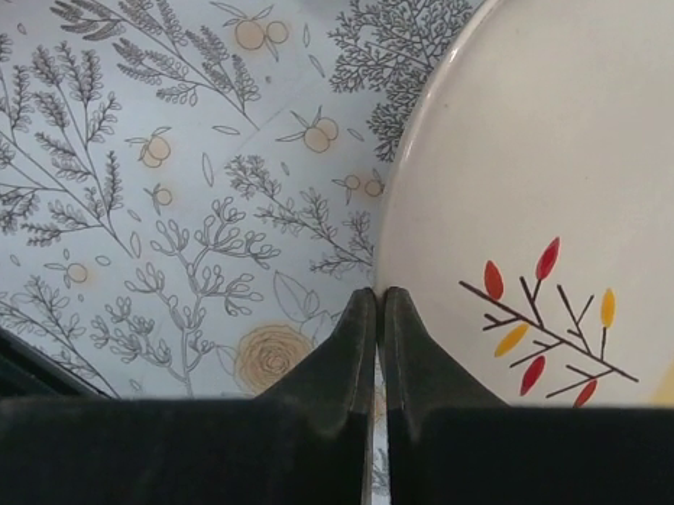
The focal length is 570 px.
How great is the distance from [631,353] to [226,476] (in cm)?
19.2

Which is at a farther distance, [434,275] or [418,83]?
[418,83]

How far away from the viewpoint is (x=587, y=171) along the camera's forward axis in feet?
0.528

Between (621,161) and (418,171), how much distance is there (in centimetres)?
6.5

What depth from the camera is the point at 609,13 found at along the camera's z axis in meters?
0.145

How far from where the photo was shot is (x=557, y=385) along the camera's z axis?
18.6 cm

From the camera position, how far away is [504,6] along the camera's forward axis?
14.3cm

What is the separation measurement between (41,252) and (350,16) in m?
0.168

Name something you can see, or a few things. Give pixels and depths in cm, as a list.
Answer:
- round cream floral ceramic plate [619,122]: 15.6 cm

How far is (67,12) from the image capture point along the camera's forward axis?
0.226m

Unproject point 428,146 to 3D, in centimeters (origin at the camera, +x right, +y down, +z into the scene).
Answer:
(2.4, -2.8, 14.6)

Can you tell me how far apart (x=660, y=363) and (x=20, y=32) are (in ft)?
0.899

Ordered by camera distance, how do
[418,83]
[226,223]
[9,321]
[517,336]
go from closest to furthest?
[517,336]
[418,83]
[226,223]
[9,321]

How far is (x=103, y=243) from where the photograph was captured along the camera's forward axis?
0.255 m

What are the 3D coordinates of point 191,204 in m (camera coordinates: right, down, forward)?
(-0.061, -0.020, 0.245)

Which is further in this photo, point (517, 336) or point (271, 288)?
point (271, 288)

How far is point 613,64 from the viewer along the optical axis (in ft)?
0.492

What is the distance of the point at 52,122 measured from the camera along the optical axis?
24.1 centimetres
